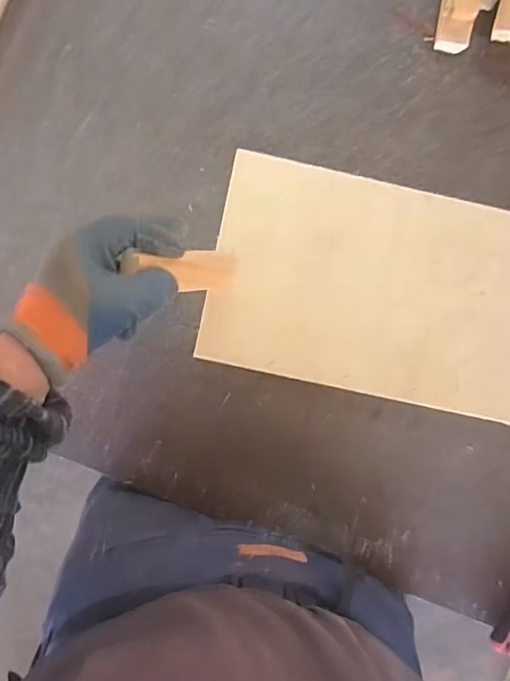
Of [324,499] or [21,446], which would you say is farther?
[324,499]

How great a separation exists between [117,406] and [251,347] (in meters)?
0.17

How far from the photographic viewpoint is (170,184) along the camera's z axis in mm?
590

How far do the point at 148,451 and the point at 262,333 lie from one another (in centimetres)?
18.7

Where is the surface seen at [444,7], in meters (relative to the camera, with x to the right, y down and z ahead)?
(0.200, -0.347, 0.577)

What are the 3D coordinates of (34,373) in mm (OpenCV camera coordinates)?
(-153, 24, 372)

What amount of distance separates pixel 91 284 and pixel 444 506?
467 mm

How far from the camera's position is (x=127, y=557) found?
0.46m

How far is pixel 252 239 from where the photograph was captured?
57.8 cm

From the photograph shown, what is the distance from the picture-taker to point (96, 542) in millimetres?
487

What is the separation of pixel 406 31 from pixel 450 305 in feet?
0.99

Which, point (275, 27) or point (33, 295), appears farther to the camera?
point (275, 27)

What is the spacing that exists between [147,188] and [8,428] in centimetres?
32.9

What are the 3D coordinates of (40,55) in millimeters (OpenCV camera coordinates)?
(-223, -296, 583)

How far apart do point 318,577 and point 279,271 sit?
0.31 m

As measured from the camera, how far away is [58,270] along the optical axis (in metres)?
0.38

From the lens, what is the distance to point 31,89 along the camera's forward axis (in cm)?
58.4

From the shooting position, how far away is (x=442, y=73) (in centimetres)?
59.7

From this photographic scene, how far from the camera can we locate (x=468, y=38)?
584mm

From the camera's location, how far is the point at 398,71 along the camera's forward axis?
1.953ft

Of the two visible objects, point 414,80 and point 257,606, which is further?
point 414,80
